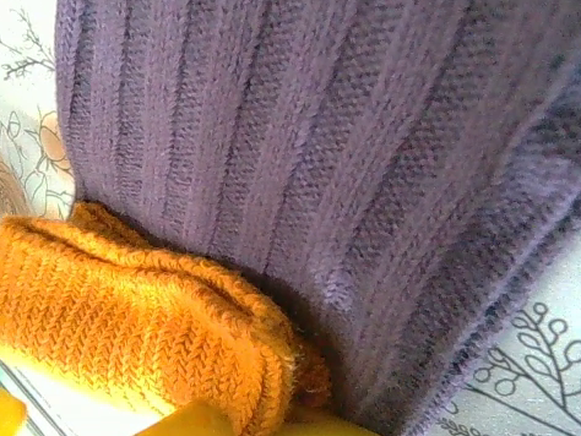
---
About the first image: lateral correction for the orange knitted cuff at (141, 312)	left
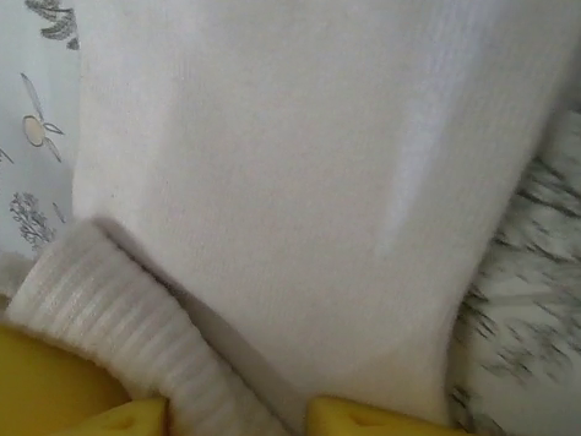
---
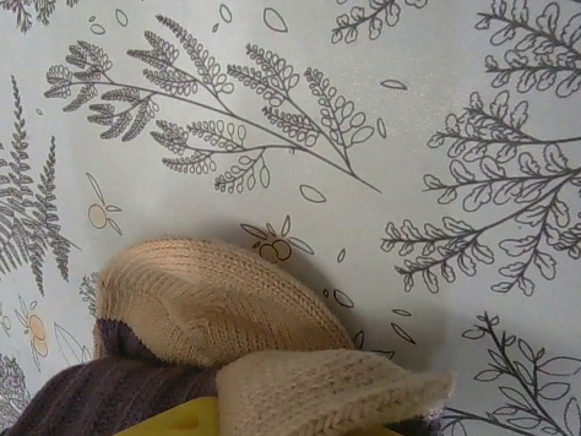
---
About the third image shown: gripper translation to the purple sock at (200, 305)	1.0 cm to the left; 1.2 cm up; 2.3 cm forward
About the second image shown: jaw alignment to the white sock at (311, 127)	1.0 cm to the right; 5.6 cm up
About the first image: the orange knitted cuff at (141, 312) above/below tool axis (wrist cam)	2.1 cm up
